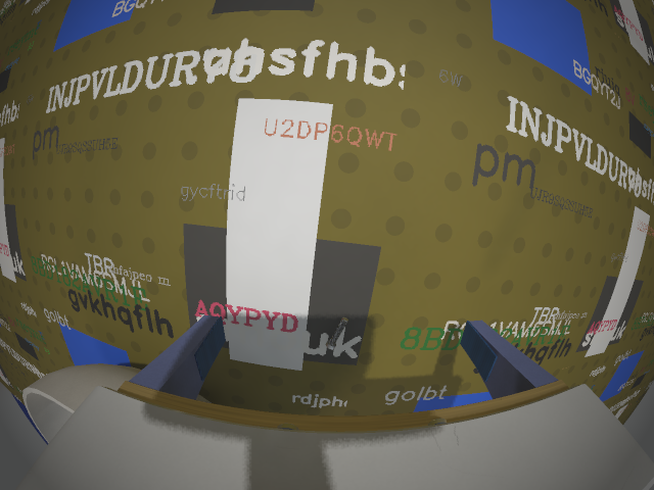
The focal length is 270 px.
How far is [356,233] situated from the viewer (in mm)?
109

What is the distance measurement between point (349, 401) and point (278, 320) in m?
0.07

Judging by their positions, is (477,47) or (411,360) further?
(411,360)

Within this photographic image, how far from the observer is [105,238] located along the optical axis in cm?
11.0

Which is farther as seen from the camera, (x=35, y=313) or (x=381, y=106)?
(x=35, y=313)

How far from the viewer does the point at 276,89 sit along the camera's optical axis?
94 mm

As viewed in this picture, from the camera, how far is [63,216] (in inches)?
4.19

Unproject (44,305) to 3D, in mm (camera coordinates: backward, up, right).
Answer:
(-124, -47, -221)

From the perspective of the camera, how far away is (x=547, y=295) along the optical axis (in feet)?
0.39

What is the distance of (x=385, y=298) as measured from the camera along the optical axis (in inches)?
4.59

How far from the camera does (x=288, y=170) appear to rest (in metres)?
0.10

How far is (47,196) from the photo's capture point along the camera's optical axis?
10.3 cm

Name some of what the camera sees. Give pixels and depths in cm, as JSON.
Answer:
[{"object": "bolt", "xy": [336, 334], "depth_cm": 11.8}]

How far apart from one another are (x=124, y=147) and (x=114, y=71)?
0.144 ft

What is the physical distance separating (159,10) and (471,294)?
0.689ft

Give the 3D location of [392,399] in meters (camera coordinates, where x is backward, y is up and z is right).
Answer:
(-0.134, -0.088, 0.038)

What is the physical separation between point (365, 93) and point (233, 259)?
0.289 feet

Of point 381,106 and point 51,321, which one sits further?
point 51,321
